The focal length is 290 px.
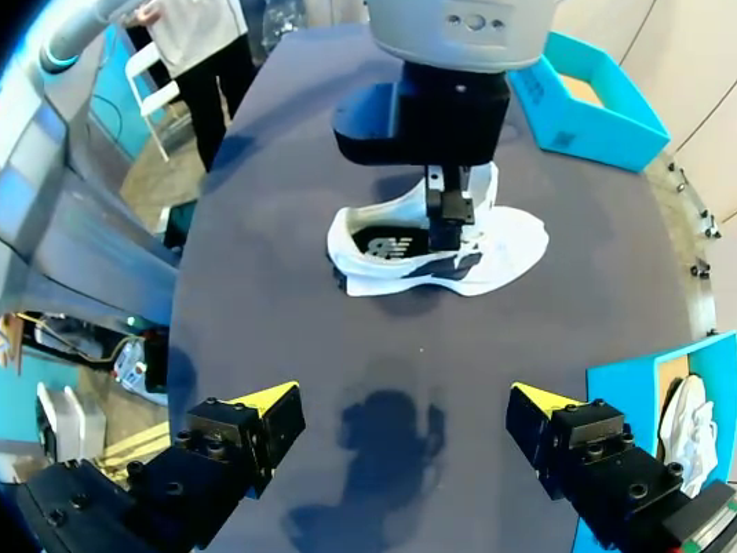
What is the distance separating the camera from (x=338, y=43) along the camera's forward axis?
628 mm

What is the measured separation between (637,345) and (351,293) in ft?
1.557

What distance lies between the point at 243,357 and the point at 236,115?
528 mm

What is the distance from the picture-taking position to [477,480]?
0.290 m

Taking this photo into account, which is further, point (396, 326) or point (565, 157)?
point (565, 157)

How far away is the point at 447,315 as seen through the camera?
36.7 centimetres

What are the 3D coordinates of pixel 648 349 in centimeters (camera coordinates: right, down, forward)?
(47.0, 12.5, 30.9)

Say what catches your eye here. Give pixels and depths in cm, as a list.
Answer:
- shoe (497, 247): 32.5 cm

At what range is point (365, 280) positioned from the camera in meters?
0.358

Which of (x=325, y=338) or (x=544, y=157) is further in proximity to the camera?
(x=544, y=157)

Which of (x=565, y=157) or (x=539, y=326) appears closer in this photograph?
(x=539, y=326)

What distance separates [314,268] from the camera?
0.404 m

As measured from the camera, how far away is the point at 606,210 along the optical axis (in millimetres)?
397

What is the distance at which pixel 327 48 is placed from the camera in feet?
2.032

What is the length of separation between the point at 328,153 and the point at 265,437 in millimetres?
474

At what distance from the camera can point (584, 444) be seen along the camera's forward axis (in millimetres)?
53

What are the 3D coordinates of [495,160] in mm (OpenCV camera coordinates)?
(216, -205, 444)

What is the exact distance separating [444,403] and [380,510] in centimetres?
17.4
